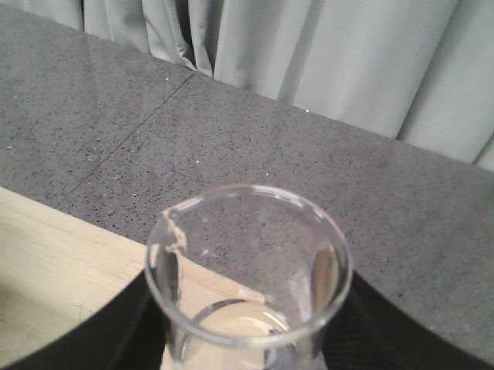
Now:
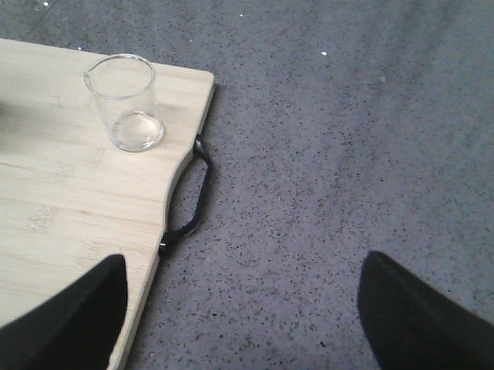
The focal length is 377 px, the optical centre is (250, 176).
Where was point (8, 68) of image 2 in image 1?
[35, 250]
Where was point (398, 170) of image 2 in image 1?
out of view
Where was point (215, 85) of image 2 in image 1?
hidden
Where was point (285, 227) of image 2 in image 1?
out of view
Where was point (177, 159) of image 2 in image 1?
out of view
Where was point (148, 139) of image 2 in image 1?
out of view
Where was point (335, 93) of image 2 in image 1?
hidden
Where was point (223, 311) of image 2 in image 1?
out of view
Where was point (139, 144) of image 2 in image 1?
out of view
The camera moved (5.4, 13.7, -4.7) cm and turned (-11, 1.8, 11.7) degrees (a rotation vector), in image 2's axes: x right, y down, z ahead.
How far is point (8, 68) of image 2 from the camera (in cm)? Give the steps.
In image 1: (35, 250)
Lens distortion: small
With the camera's turn undone = (35, 250) rotated by (11, -1.8, -11.7) degrees = (38, 220)
Disparity in y = 220 − 68 = 152 px
Pixels from centre = 220 − 176 = 44 px
Depth = (focal length × move down − pixels from centre × move ahead) / disparity = (377 × 13.7 − 44 × (-4.7)) / 152 = (5164.9 − (-206.8)) / 152 = 5371.7 / 152 = 35.3 cm
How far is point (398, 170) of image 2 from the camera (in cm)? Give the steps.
In image 1: out of view, so can't triangulate
Estimated depth ≈ 33.9 cm
